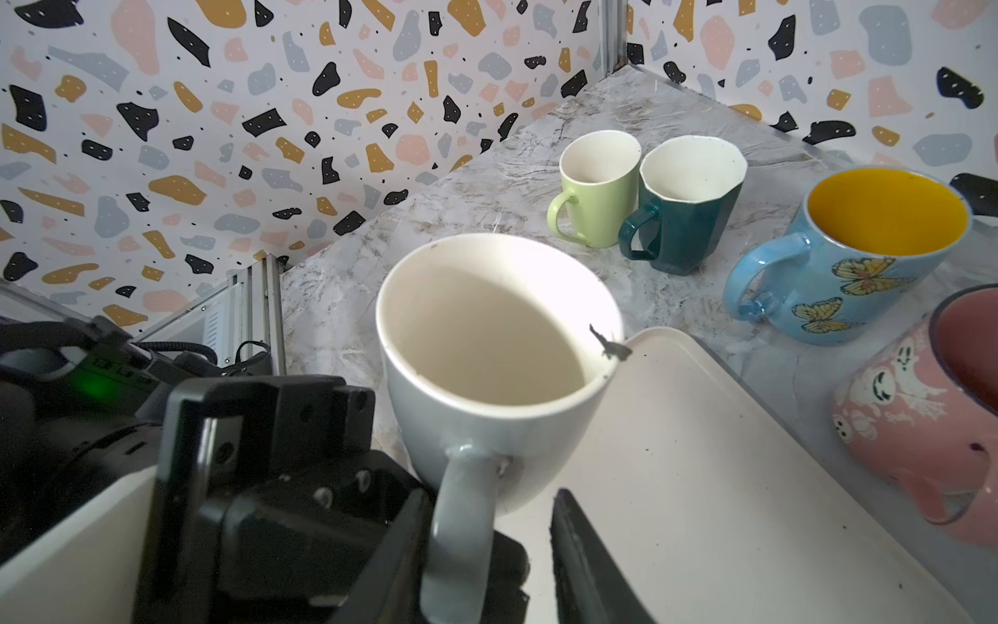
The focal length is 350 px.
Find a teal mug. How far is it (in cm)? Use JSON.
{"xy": [694, 170], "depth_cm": 34.4}
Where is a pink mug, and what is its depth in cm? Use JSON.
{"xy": [902, 406], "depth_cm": 21.1}
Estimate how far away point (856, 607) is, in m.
0.226
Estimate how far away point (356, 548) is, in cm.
9.3
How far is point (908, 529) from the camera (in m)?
0.240
